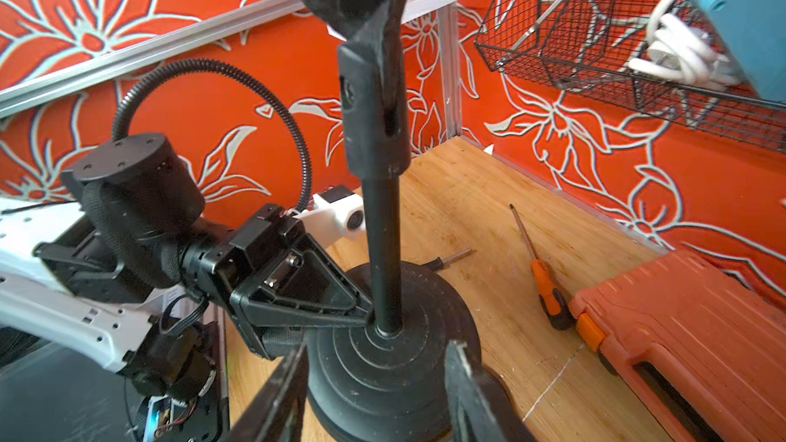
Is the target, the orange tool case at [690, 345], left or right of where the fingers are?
Right
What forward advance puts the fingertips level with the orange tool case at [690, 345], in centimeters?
Around 16.8 centimeters
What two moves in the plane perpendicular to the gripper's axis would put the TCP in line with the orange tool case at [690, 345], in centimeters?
Right by 36.0 centimeters, then down by 20.9 centimeters
